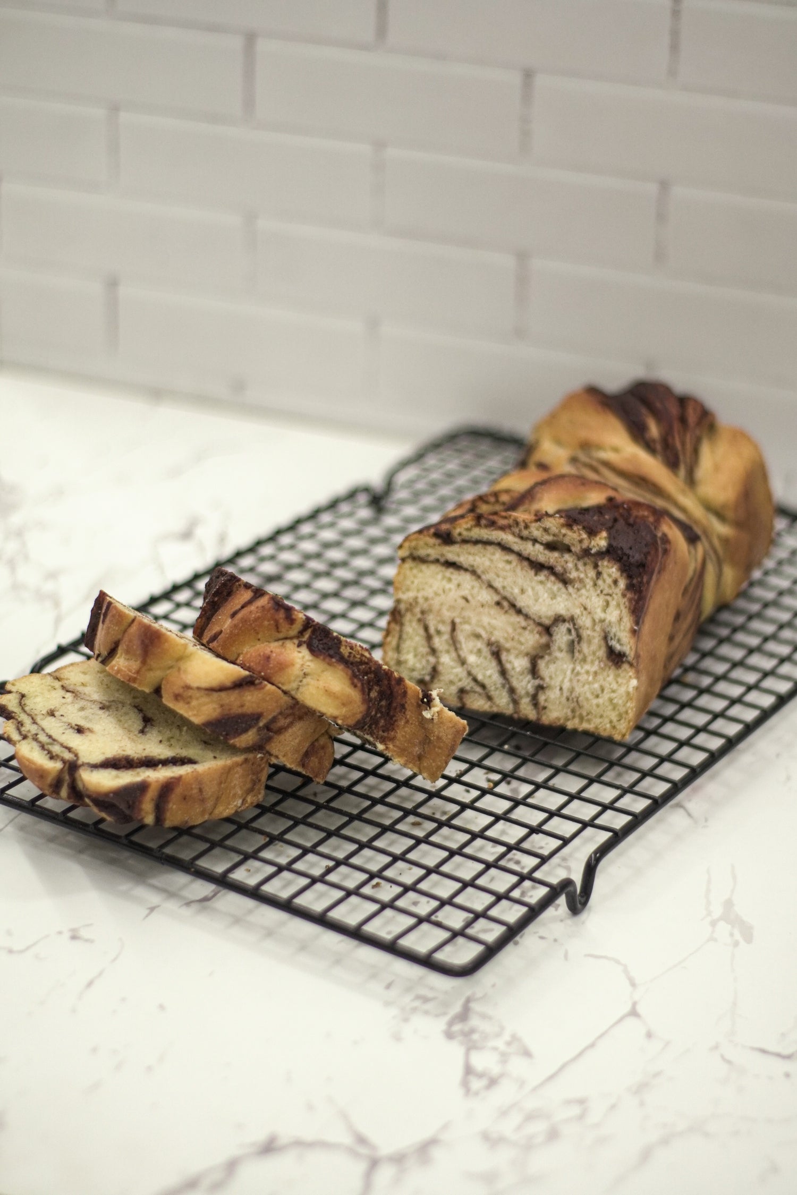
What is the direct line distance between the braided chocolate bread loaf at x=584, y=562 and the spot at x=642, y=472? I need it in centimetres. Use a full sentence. The estimated distance from the spot at x=642, y=472 to the braided chocolate bread loaf at x=584, y=562 is 9 cm.
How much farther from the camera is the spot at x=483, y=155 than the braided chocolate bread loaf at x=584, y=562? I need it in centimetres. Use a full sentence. The extra depth of the spot at x=483, y=155 over the braided chocolate bread loaf at x=584, y=562 is 22 cm.
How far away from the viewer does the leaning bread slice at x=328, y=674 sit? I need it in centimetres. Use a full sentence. The leaning bread slice at x=328, y=674 appears at a camera distance of 75 cm.
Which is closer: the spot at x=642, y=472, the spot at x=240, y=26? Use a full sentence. Depth-wise, of the spot at x=642, y=472 and the spot at x=240, y=26, the nearer is the spot at x=642, y=472.
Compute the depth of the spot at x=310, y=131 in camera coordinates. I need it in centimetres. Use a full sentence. The z-distance from the camera to the spot at x=310, y=131 is 106 cm.
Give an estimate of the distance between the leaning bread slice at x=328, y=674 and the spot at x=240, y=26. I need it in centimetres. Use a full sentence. The actual distance between the leaning bread slice at x=328, y=674 and the spot at x=240, y=26 is close to 42 cm.
